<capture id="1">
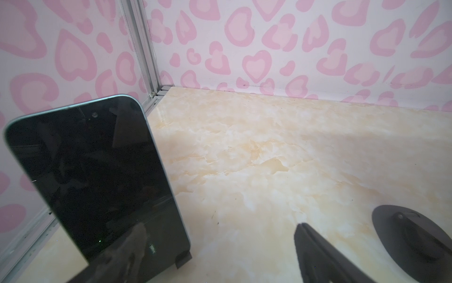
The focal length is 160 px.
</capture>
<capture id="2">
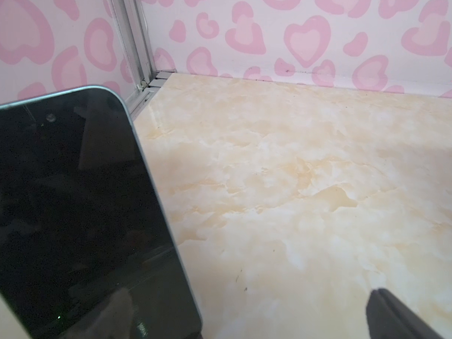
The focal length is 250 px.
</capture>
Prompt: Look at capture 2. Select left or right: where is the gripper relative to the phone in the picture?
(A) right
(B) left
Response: A

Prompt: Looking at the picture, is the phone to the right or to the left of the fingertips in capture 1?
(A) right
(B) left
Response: B

